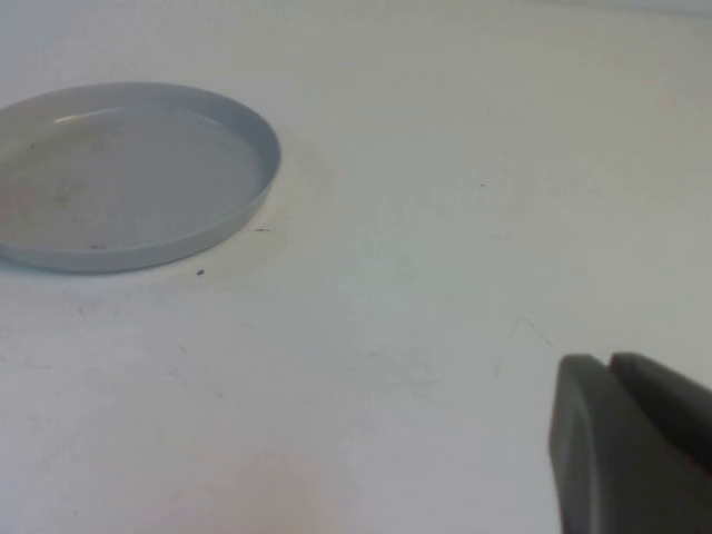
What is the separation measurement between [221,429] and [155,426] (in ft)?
0.088

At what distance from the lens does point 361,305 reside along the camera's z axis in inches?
13.05

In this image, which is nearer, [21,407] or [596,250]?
[21,407]

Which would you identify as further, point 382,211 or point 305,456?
point 382,211

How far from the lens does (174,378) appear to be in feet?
0.958

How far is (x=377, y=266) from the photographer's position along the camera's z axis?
354 mm

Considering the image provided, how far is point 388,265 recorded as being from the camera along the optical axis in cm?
35.5

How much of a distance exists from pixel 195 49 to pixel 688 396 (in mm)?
529

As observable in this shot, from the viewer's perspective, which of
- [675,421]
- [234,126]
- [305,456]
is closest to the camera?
[675,421]

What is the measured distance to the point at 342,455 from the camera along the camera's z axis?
266mm

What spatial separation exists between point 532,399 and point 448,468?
5.3cm

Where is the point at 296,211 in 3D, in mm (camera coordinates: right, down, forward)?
(-33, -40, 388)

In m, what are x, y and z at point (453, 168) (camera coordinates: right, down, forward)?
(0.063, -0.072, 0.431)

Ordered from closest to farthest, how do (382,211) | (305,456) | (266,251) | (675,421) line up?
(675,421) → (305,456) → (266,251) → (382,211)

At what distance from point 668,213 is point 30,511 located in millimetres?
362

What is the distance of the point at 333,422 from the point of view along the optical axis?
0.278 meters

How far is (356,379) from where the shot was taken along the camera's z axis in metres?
0.295

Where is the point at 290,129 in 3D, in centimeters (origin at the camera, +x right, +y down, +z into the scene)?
(-4.3, -10.4, 46.0)

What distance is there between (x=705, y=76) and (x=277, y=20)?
1.198 feet

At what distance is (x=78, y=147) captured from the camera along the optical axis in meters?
0.425

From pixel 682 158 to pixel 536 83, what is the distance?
0.131 m

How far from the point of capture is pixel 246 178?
15.98 inches

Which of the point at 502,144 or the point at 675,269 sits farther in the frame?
the point at 502,144
